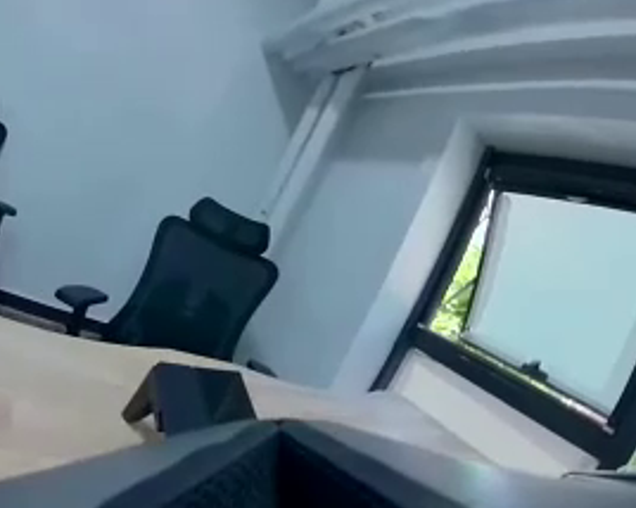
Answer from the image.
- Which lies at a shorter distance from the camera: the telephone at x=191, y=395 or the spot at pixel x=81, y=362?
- the telephone at x=191, y=395
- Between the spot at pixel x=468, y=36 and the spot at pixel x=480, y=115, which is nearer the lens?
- the spot at pixel x=468, y=36
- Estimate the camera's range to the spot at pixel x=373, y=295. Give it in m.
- 1.329 m
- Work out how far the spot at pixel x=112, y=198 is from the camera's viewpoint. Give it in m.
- 1.572 m
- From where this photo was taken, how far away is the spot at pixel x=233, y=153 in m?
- 1.882 m
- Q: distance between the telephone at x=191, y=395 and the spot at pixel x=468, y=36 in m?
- 1.330 m
